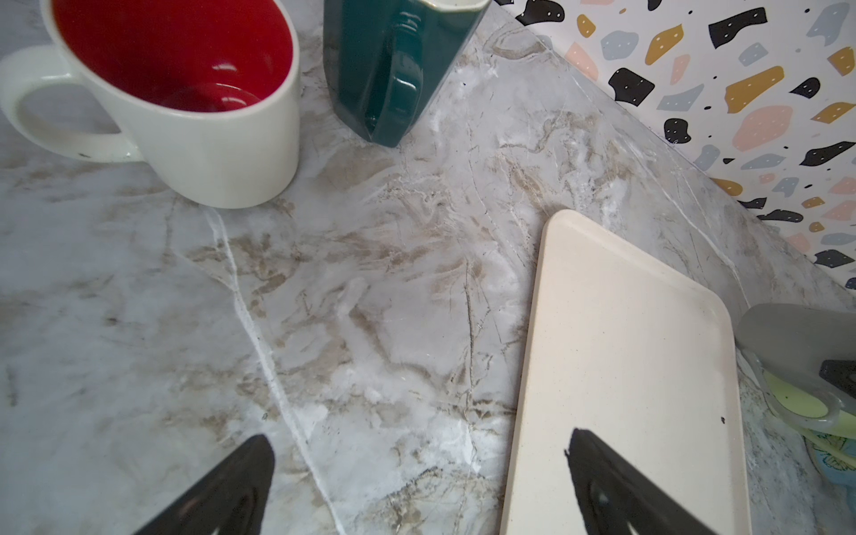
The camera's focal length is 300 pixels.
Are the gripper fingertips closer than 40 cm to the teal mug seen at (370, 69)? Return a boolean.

True

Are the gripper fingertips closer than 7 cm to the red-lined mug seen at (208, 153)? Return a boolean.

False

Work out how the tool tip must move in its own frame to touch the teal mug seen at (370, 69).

Left 2.8 cm / up 10.9 cm / forward 13.1 cm

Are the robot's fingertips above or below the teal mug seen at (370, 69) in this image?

Below

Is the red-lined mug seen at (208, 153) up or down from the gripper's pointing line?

Up

